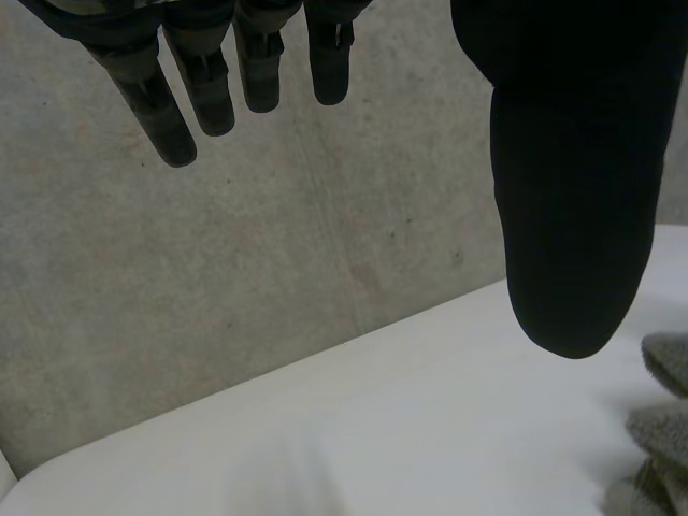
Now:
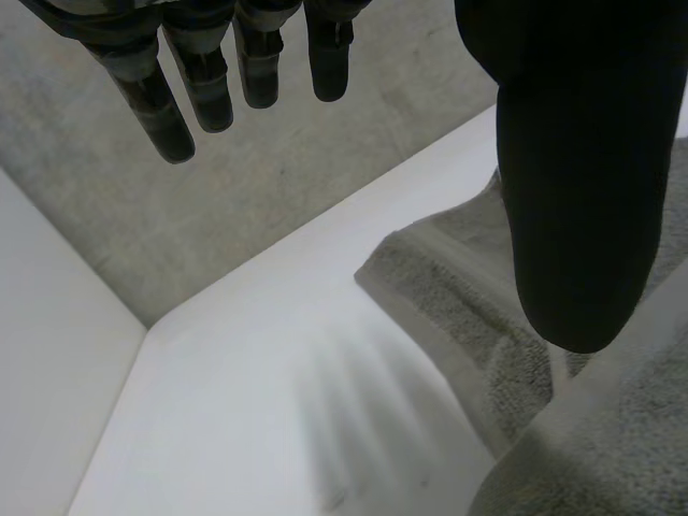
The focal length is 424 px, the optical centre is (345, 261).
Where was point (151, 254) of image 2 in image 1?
[53, 387]
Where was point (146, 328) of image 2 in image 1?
[16, 477]
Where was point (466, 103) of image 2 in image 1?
[432, 291]
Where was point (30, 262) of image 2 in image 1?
out of view
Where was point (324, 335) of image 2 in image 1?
out of view
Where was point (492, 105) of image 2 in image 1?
[458, 297]
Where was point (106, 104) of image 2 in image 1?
[55, 222]
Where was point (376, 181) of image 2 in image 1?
[327, 352]
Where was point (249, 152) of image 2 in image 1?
[199, 298]
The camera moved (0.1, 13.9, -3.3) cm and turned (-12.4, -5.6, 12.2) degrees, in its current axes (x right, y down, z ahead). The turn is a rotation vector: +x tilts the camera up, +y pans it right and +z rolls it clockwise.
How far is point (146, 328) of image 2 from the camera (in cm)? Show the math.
Match in image 1: (16, 477)
Lens distortion: small
Corrected for the turn = (16, 477) rotated by (12.4, 5.6, -12.2) degrees = (138, 413)
Disparity in y = 413 - 328 = 85 px
Pixels from centre = 413 - 261 = 152 px
Depth = (focal length * move down - pixels from centre * move ahead) / disparity = (424 * 13.9 - 152 * (-3.3)) / 85 = (5893.6 - (-501.6)) / 85 = 6395.2 / 85 = 75.2 cm
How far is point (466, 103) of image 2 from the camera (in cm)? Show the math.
Match in image 1: (432, 291)
Lens distortion: small
Corrected for the turn = (432, 291) rotated by (12.4, 5.6, -12.2) degrees = (472, 174)
Disparity in y = 174 - 103 = 71 px
Pixels from centre = 174 - 261 = -87 px
Depth = (focal length * move down - pixels from centre * move ahead) / disparity = (424 * 13.9 - (-87) * (-3.3)) / 71 = (5893.6 - 287.1) / 71 = 5606.5 / 71 = 79.0 cm
